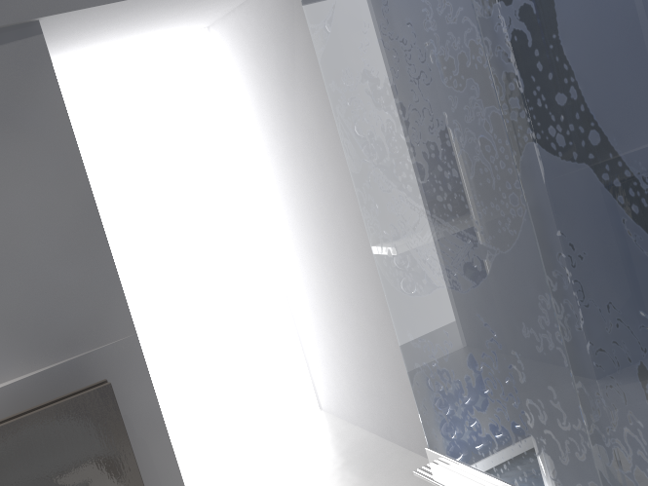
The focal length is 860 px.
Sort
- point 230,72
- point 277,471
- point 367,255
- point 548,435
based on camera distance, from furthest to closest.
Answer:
1. point 230,72
2. point 277,471
3. point 367,255
4. point 548,435

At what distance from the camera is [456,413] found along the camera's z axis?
3139 millimetres

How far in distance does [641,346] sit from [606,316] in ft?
0.39

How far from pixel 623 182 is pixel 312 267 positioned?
2100 millimetres

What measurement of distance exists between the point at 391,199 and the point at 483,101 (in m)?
0.72

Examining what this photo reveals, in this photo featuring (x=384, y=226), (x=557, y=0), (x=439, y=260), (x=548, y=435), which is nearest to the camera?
(x=557, y=0)

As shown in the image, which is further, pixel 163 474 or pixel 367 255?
pixel 367 255

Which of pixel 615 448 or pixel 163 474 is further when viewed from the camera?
pixel 163 474

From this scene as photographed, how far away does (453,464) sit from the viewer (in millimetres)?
3278

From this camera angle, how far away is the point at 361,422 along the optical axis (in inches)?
159

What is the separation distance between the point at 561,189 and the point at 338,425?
2.27m

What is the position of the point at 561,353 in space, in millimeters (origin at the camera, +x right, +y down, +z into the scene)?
(671, 310, 2474)

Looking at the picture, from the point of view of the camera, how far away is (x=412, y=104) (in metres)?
2.73

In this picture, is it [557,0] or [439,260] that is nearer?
[557,0]

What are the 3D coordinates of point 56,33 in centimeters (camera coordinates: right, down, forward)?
(-99, -77, 314)

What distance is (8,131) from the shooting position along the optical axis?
277 centimetres

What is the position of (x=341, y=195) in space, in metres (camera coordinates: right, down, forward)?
(0.07, -0.19, 3.45)

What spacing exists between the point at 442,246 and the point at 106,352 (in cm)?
118

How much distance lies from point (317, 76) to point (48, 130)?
1043 mm

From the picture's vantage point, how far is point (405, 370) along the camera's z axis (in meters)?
3.44

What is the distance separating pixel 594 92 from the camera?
6.54ft

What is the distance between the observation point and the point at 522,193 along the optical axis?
7.71ft

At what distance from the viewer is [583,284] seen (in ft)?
7.40
